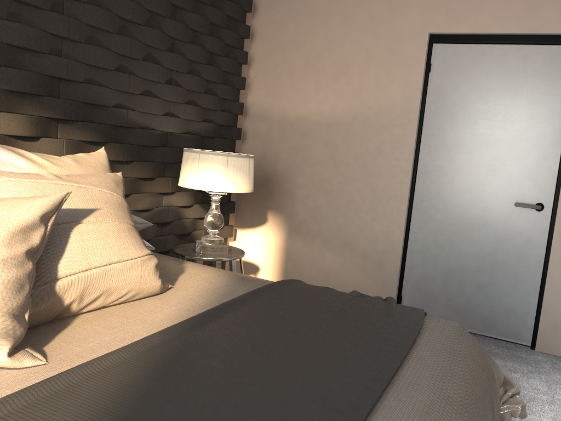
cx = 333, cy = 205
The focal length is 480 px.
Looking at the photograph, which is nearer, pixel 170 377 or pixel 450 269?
pixel 170 377

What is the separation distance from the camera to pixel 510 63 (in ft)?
10.7

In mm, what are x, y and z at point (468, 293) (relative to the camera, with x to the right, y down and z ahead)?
(973, 628, 3470)

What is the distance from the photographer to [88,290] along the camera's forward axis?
140 centimetres

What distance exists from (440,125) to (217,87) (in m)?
1.66

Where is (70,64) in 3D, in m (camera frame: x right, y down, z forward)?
(-1.31, -0.70, 2.40)

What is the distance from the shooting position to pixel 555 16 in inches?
122

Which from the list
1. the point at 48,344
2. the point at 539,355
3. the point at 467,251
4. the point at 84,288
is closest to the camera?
the point at 48,344

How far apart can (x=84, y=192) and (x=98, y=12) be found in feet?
4.71

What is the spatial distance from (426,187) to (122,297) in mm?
2464

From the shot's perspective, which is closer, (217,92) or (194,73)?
(194,73)

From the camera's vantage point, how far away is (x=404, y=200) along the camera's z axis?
3.56 metres

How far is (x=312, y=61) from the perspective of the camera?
12.4 ft

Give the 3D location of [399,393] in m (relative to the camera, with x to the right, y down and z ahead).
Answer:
(0.17, 0.48, 1.22)

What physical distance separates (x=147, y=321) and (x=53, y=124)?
4.87ft

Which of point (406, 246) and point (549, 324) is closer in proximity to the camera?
point (549, 324)

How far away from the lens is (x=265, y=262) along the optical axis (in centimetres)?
405

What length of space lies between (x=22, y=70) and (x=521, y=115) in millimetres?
2892

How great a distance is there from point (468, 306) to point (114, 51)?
2.81 metres

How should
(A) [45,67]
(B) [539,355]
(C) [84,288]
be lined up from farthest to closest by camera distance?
(B) [539,355] → (A) [45,67] → (C) [84,288]

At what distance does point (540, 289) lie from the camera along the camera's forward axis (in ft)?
10.7

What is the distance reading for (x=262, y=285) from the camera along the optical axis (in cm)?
195

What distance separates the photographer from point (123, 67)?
9.05 feet
